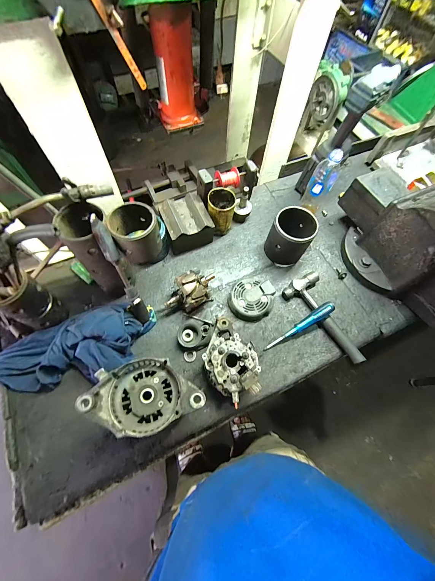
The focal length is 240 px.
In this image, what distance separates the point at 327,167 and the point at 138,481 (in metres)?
1.488

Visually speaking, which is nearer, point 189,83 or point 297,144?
point 189,83

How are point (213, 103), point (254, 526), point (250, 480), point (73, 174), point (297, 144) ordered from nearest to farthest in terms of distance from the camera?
point (254, 526) < point (250, 480) < point (73, 174) < point (297, 144) < point (213, 103)

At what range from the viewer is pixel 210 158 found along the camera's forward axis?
2.327m

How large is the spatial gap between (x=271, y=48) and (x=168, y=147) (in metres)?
1.702

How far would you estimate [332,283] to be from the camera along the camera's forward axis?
662mm

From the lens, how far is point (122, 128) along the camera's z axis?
7.007 feet

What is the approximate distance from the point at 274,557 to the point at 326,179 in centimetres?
72.0

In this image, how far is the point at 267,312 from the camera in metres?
0.605

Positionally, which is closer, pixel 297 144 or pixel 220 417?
pixel 220 417

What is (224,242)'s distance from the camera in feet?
2.304

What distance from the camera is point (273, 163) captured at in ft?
3.041

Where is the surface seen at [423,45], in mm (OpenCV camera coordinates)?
(1042, -1241, 1209)

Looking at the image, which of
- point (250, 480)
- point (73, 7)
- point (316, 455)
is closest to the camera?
point (250, 480)

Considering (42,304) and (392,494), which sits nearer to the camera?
(42,304)

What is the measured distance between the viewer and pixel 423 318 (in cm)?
61.0

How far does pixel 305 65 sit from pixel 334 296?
641mm

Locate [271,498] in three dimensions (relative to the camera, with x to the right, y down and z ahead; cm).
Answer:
(5.8, 22.2, 25.6)

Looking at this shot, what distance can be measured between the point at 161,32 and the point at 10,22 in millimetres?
322

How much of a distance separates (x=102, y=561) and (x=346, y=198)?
1.686 meters

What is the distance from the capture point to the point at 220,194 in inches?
26.19

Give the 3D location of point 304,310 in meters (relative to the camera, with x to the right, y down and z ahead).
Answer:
(0.230, 0.053, 0.629)

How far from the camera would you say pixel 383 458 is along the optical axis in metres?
1.203
